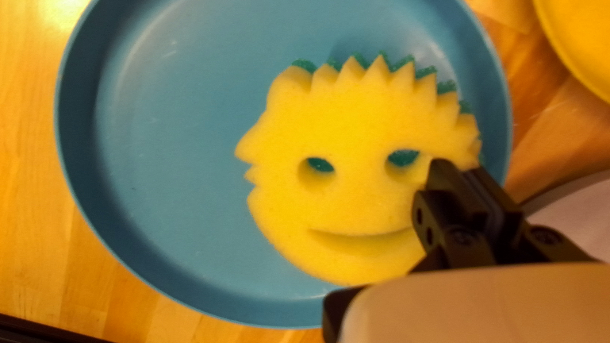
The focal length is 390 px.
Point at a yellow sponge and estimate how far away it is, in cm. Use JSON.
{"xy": [352, 130], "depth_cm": 14.8}
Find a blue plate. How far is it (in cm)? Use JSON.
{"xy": [172, 63], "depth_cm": 21.2}
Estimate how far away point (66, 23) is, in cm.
20.4
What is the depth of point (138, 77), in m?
0.216
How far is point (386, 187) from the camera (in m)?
0.157
